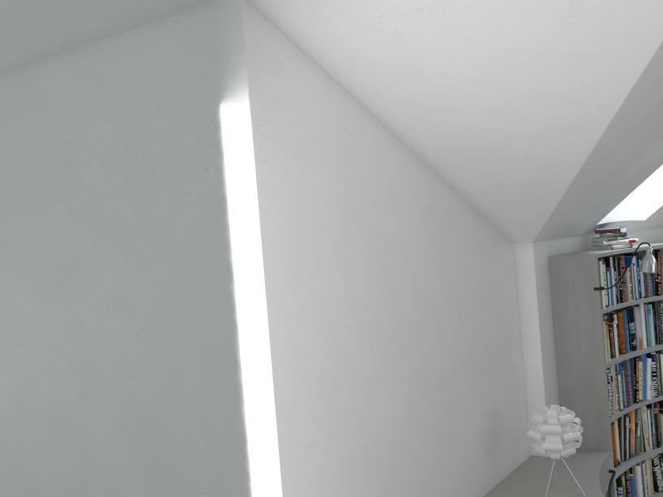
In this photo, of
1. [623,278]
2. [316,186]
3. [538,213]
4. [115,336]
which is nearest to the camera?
[316,186]

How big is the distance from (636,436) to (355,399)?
10.00ft

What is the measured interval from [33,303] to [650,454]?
14.4ft

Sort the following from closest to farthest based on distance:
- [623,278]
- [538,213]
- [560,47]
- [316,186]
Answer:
[560,47], [316,186], [538,213], [623,278]

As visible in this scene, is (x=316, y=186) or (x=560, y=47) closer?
(x=560, y=47)

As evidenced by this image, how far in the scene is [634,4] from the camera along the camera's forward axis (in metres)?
2.47

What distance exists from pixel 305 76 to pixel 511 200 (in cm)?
170

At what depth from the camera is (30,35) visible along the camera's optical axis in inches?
132

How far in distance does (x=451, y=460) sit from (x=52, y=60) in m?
2.95

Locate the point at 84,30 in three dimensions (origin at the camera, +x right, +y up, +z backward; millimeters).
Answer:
(-1108, 979, -3233)

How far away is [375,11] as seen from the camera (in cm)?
275

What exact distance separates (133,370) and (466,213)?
2135 millimetres

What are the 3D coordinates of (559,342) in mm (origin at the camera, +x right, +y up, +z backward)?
(1627, -673, -5050)

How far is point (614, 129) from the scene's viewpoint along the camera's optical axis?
3367 millimetres

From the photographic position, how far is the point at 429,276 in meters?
3.89

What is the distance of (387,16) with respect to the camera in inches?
109

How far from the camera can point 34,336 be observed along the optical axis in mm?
3751

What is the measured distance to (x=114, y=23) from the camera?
3141 mm

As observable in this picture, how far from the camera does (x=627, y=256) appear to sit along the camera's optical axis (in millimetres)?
5409

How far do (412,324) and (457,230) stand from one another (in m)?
0.77

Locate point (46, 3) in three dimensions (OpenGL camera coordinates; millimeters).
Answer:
(-1216, 1046, -3083)

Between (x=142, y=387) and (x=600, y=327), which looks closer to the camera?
(x=142, y=387)

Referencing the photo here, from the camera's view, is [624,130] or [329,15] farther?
[624,130]
